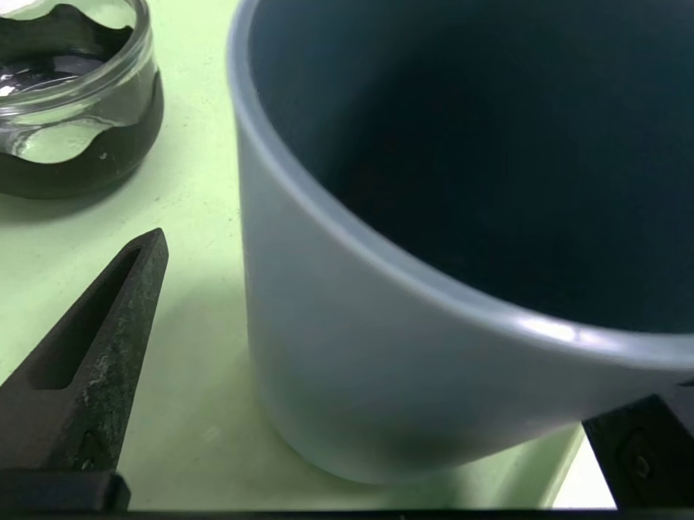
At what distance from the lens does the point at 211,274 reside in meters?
0.154

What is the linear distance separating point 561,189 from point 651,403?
4.0 cm

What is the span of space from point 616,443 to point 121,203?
158 mm

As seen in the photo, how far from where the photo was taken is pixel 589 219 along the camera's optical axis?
91 mm

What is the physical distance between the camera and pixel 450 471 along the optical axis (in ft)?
0.442

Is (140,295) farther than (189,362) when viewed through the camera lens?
No

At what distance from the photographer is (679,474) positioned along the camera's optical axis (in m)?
0.074

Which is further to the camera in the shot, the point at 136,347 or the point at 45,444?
the point at 136,347

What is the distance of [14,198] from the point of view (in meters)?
0.154

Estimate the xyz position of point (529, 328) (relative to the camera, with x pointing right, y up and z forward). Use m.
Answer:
(0.017, -0.007, 0.046)

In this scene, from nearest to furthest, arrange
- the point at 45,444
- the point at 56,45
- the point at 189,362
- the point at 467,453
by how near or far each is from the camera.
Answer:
the point at 45,444 → the point at 467,453 → the point at 189,362 → the point at 56,45

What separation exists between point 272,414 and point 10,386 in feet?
0.212

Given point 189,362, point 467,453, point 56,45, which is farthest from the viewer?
point 56,45

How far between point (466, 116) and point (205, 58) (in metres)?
0.161

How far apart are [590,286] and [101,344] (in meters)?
0.089

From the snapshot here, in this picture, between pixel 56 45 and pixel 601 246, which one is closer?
pixel 601 246

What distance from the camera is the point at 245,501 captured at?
12.0cm

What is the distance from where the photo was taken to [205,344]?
140 millimetres

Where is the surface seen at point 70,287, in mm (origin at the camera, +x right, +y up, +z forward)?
(-89, -9, 141)

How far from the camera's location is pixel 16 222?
0.490 ft

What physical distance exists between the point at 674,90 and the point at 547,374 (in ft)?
0.170

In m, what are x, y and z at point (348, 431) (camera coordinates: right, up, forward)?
(0.000, -0.031, 0.086)

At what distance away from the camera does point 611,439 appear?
8.7 cm
